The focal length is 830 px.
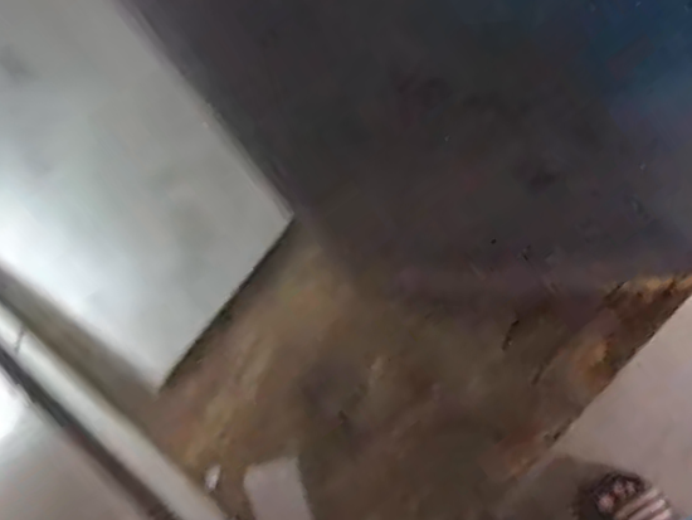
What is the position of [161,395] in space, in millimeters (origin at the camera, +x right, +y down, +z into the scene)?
(-152, 114, 704)

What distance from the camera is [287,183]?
696 millimetres

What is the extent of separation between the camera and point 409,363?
683 millimetres

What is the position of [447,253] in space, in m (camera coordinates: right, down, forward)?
(0.084, -0.005, 0.684)

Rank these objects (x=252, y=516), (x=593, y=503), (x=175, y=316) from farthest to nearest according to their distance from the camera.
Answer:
1. (x=593, y=503)
2. (x=175, y=316)
3. (x=252, y=516)

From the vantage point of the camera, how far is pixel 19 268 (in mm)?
757

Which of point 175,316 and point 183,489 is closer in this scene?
point 183,489

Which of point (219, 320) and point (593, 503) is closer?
point (219, 320)

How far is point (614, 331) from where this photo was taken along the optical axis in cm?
67.2

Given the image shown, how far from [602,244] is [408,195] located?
0.546 feet

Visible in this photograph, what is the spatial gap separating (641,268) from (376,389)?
0.243 metres

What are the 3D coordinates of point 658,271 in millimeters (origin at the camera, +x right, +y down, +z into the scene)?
(260, 9, 669)

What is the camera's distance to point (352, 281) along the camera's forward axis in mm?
696

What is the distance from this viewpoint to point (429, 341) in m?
0.682

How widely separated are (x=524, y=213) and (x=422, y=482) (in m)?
0.238

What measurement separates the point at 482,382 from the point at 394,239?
138mm

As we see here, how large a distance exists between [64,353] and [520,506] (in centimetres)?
94.8

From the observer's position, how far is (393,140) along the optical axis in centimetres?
68.5

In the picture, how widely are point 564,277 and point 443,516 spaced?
8.73 inches

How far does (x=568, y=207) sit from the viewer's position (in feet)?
2.227

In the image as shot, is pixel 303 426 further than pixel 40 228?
No

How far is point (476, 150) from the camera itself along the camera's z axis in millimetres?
682

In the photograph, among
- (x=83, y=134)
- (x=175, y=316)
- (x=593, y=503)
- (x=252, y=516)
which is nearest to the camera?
(x=252, y=516)
